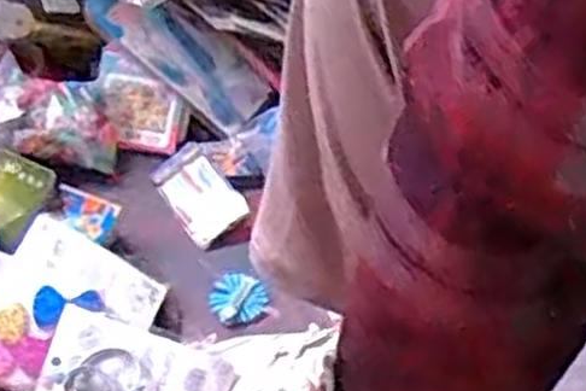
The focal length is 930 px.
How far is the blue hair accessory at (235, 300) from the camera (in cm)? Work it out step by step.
Opposite edges: (208, 301), (271, 301)
Actual size ≈ 5.4 cm
Apparent size = 271 - 208 = 63 px
Distance = focal length · actual size / apparent size = 930 · 5.4 / 63 = 79.7 cm
